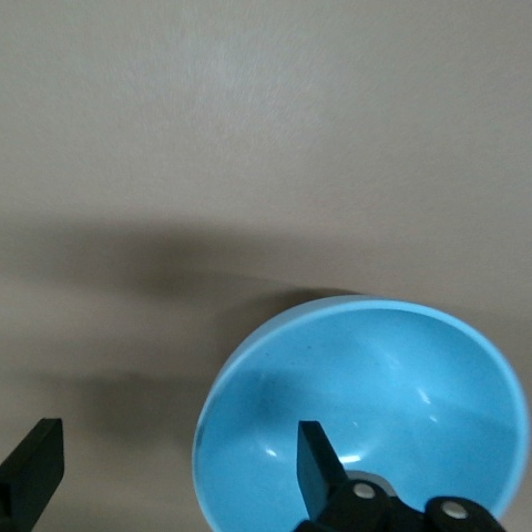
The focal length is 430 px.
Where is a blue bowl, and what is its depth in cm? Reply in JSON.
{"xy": [416, 399], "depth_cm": 20.5}
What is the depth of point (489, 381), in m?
0.172
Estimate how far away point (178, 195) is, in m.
0.199
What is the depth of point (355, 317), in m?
0.199
